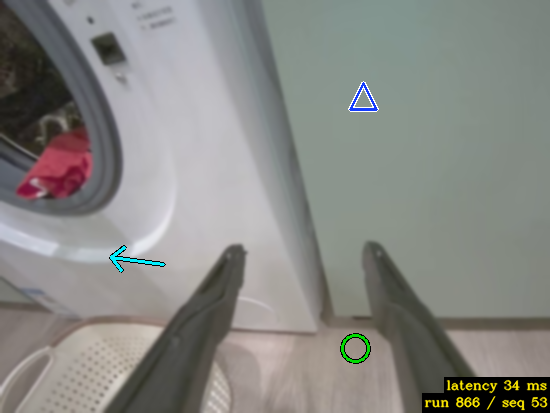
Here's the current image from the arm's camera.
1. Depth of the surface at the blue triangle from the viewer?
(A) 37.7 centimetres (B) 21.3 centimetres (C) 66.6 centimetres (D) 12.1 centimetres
(B) 21.3 centimetres
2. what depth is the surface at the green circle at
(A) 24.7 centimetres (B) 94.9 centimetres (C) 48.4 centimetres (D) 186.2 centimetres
(C) 48.4 centimetres
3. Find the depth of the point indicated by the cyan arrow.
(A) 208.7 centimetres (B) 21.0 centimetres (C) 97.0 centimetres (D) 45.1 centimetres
(D) 45.1 centimetres
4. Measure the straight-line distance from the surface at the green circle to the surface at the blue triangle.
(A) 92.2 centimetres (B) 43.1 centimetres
(B) 43.1 centimetres
